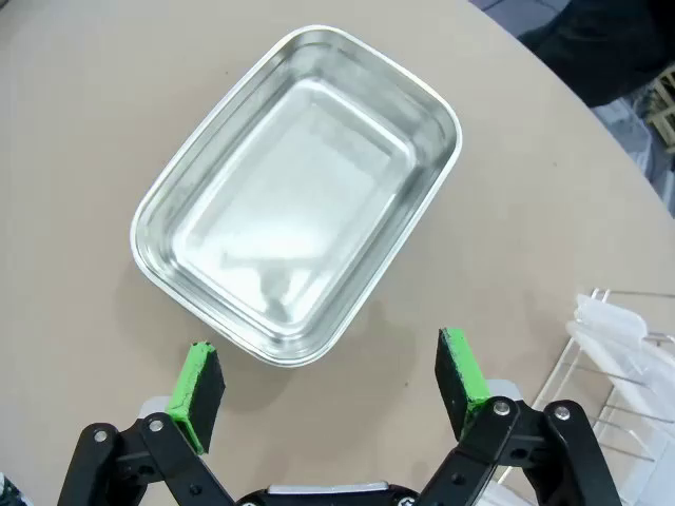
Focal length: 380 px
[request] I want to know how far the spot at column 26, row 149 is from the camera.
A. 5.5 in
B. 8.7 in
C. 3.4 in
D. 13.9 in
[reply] B.
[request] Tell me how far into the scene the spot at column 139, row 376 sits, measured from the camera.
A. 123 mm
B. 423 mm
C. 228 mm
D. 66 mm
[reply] C.
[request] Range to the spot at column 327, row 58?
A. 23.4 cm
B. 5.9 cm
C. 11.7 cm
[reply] A.
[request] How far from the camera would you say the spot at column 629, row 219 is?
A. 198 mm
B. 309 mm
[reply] B.
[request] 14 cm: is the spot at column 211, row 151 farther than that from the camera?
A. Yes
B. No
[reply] A.
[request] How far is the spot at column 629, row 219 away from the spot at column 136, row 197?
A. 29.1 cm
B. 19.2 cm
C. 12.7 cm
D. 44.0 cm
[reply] D.
